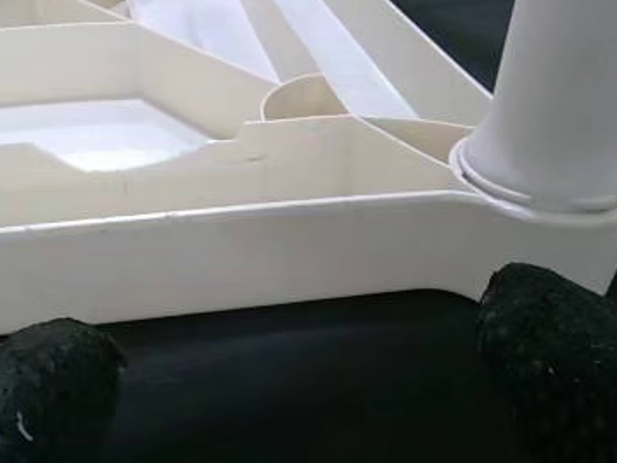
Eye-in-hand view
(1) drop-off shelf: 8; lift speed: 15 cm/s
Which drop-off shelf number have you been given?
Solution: The drop-off shelf is number 8.
(2) Can you see whether the corner leg at (583, 52) or the surface at (349, 170) is farther from the camera?
Solution: the surface at (349, 170)
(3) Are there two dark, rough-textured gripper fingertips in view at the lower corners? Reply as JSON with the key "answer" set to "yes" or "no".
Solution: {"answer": "yes"}
(4) Report the depth value at the surface at (73, 418). (Unit: mm) Roughly is fine.
Solution: approx. 79 mm
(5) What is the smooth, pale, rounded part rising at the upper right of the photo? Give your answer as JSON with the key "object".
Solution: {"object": "leg"}
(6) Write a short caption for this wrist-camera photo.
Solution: Gripper near upturned white plastic furniture
